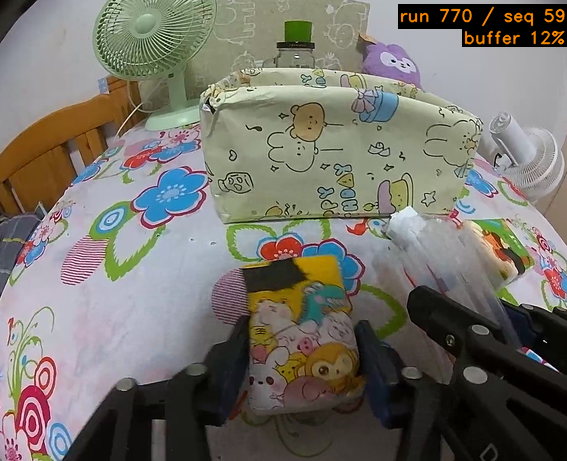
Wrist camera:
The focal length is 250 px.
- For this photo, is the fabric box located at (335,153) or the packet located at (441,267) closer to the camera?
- The packet.
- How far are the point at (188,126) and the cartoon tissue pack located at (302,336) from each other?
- 0.415 m.
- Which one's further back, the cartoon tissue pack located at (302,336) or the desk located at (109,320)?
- The desk.
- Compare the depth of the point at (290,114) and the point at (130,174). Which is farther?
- The point at (130,174).
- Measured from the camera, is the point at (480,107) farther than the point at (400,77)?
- Yes.
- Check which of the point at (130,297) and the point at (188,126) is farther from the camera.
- The point at (188,126).
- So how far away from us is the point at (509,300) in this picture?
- 0.123 m.
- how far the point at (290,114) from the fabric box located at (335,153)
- 0.039 m.
